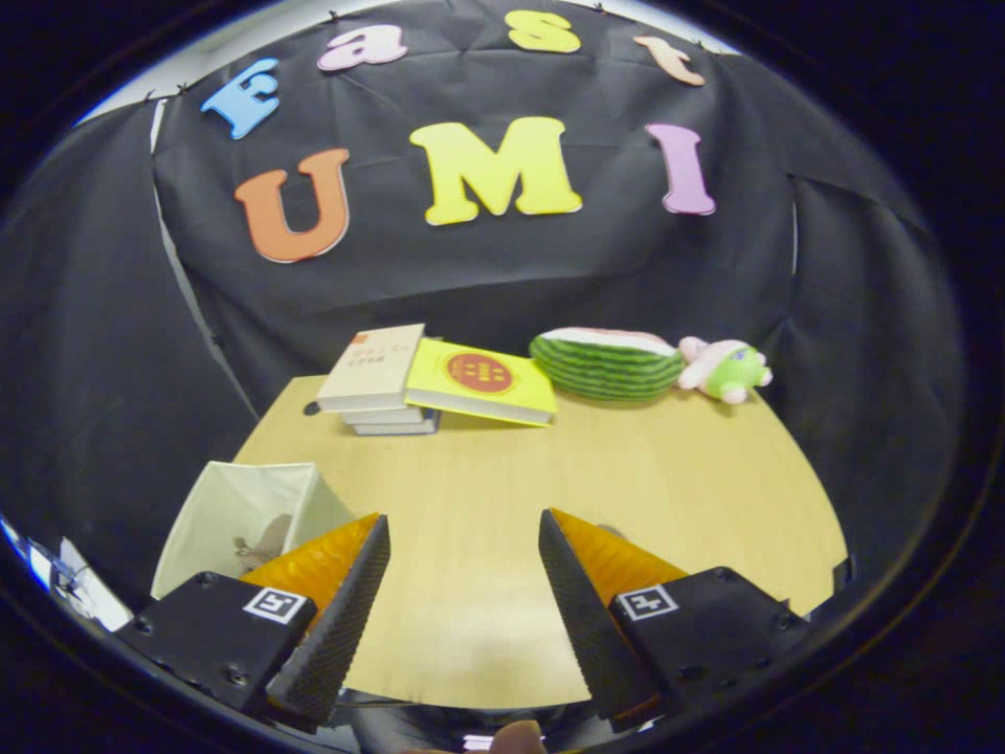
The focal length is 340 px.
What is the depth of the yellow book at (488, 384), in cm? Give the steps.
Real span ≈ 26.8 cm
Edge pixels: (410, 369), (554, 397)
Span in pixels = √((554 - 410)² + (397 - 369)²) = 147 px
Distance from the camera = focal length · real span / span in pixels = 340 · 26.8 / 147 = 62.0 cm
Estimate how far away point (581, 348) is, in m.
0.579
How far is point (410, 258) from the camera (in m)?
0.732
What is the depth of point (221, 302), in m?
0.805
